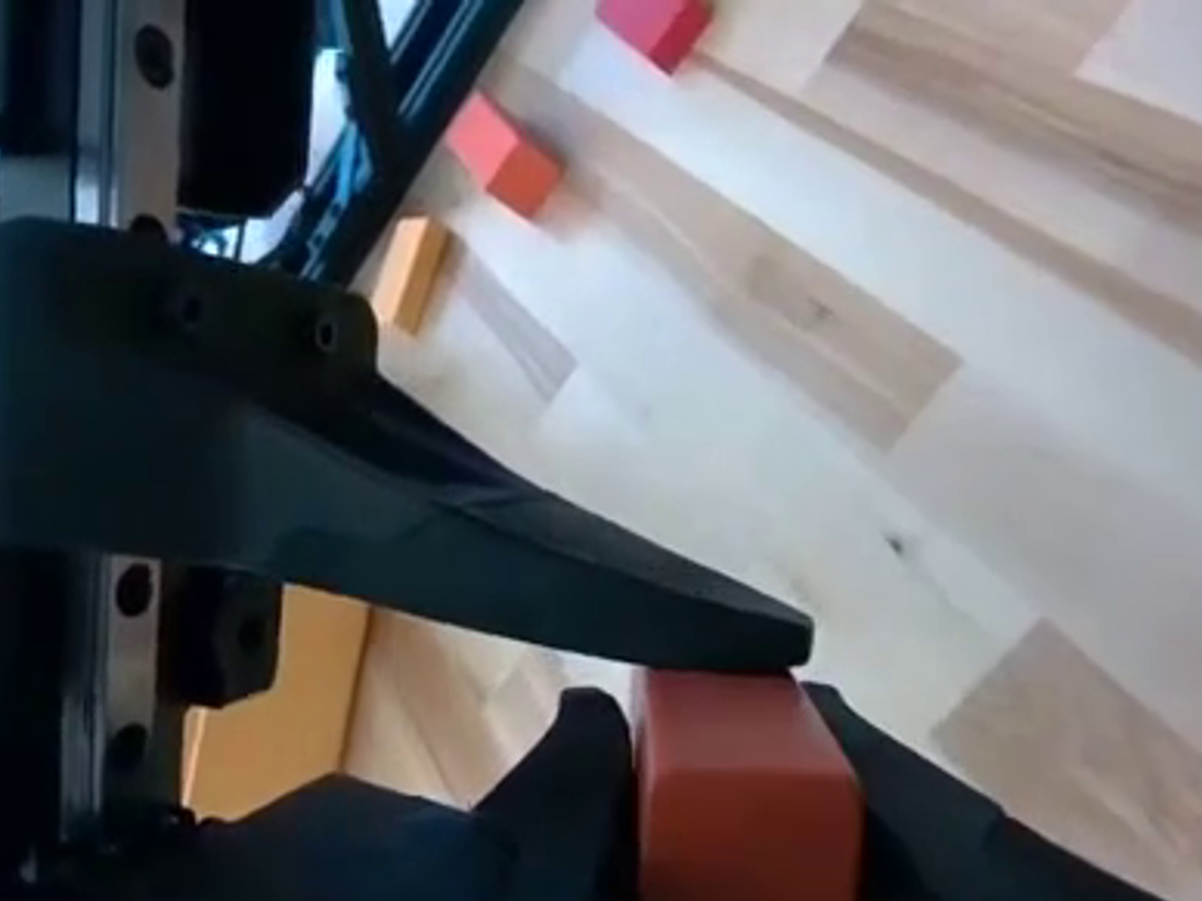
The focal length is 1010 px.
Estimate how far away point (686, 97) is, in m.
0.43
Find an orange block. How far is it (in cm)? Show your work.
Location: (413, 261)
Edge pixels: (391, 323), (426, 217)
Size in pixels = √((426 - 391)² + (323 - 217)²) = 112 px
Physical size ≈ 5.8 cm
Distance = focal length · physical size / size in pixels = 1010 · 5.8 / 112 = 52.3 cm
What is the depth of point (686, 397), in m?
0.39
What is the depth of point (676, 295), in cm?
40.1
